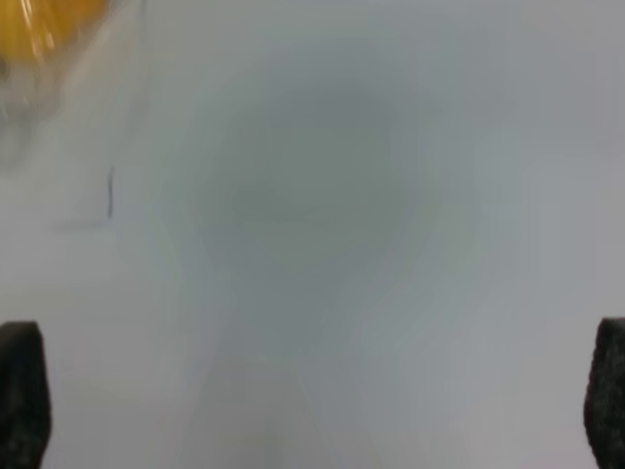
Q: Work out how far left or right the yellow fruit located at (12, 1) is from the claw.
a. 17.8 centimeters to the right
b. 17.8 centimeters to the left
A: b
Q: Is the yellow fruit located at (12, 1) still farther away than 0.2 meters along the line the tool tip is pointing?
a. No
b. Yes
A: b
